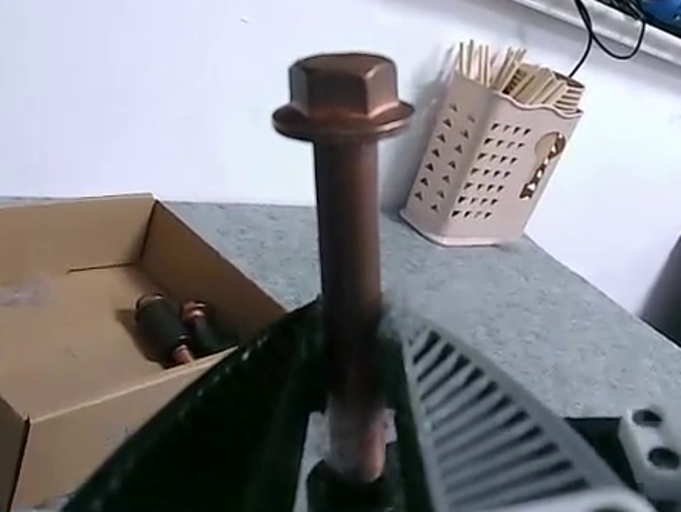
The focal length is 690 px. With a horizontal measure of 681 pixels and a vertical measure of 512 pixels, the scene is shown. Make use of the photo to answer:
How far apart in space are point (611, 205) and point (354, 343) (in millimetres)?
953

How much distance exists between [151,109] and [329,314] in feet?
1.559

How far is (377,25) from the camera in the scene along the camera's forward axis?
63.7cm

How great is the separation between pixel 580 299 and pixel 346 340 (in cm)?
58.6

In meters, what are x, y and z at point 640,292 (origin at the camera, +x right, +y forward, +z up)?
(0.507, 1.160, -0.063)

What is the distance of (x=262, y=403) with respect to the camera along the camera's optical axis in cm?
10.3

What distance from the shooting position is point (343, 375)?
0.406 ft

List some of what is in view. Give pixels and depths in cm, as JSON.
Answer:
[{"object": "copper-coloured hex-head bolt", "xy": [346, 243], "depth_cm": 11.3}]

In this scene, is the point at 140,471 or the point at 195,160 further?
the point at 195,160

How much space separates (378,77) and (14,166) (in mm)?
476

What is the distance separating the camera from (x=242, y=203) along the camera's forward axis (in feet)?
2.006

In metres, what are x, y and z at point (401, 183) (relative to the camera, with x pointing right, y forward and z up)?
(0.065, 0.723, 0.076)

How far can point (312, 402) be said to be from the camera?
11.7 centimetres

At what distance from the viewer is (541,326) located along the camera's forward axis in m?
0.578

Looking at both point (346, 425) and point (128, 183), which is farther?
point (128, 183)

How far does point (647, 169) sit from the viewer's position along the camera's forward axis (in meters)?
0.991

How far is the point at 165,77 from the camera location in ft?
1.788

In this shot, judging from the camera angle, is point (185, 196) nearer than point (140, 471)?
No
